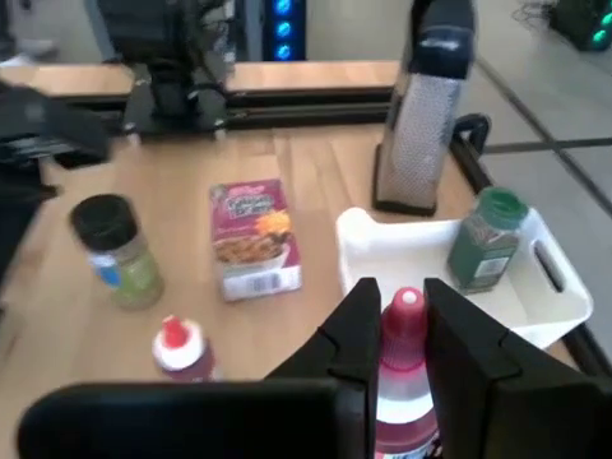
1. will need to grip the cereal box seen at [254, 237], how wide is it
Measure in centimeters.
About 7.3 cm
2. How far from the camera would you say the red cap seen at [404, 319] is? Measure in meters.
About 0.092 m
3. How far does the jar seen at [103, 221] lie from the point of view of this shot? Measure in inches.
About 12.1 in
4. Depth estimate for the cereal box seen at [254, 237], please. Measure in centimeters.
About 39.3 cm
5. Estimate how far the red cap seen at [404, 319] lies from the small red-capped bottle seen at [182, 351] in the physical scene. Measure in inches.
About 8.4 in
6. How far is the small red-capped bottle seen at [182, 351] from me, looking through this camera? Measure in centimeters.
About 25.7 cm
